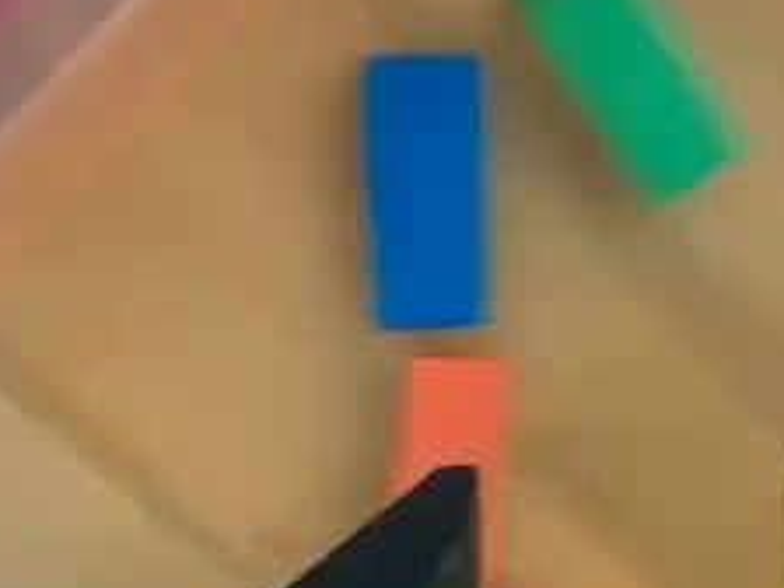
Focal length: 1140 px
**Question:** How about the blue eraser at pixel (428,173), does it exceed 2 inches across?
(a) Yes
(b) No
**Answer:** b

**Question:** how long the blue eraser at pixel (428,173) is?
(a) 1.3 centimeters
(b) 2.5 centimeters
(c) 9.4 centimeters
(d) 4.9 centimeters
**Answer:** d

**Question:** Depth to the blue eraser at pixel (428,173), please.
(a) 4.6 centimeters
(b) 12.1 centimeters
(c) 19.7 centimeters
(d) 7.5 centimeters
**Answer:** c

